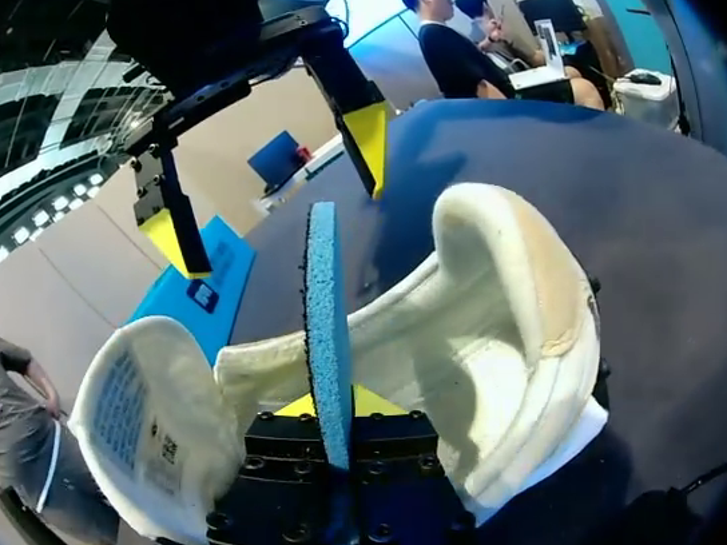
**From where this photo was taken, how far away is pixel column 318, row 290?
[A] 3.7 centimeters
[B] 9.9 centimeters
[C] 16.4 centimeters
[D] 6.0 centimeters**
D

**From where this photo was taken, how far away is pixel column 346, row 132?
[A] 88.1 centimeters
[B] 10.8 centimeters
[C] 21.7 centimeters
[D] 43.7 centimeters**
B

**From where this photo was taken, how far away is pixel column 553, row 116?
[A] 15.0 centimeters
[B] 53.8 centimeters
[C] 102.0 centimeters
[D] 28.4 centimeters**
D

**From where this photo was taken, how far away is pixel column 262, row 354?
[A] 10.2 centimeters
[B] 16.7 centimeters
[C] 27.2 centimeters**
A

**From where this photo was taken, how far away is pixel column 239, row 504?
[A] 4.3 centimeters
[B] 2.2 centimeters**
A

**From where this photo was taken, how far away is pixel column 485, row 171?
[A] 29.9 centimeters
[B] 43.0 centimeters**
A

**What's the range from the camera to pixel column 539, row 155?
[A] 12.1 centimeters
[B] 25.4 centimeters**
B

